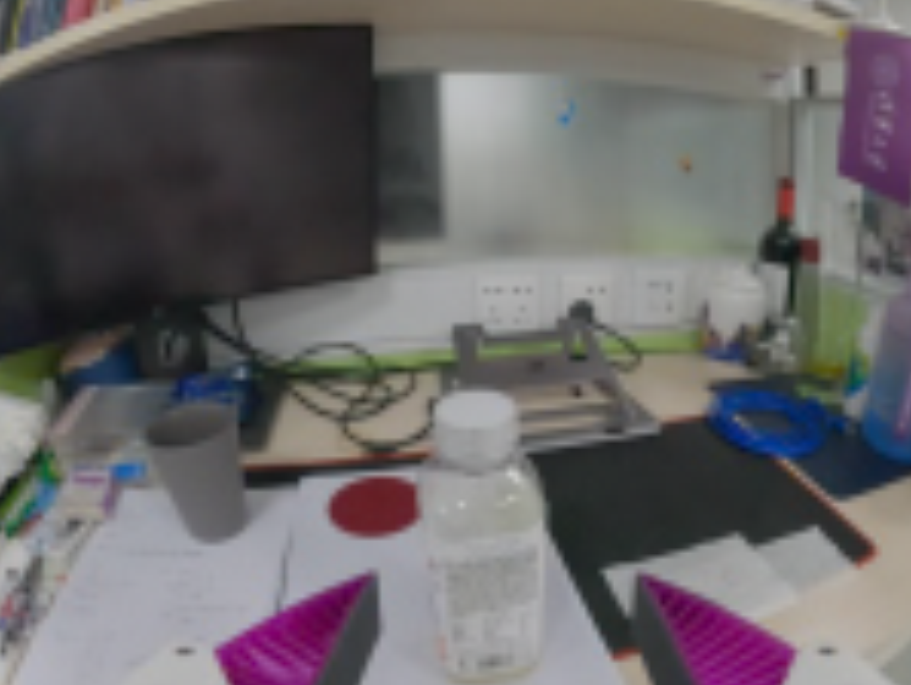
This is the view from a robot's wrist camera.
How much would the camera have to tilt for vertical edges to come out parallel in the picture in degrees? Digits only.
20

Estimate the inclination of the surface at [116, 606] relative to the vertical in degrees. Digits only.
89

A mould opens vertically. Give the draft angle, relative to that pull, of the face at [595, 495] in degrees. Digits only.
89

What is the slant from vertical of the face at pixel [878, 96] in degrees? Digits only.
0

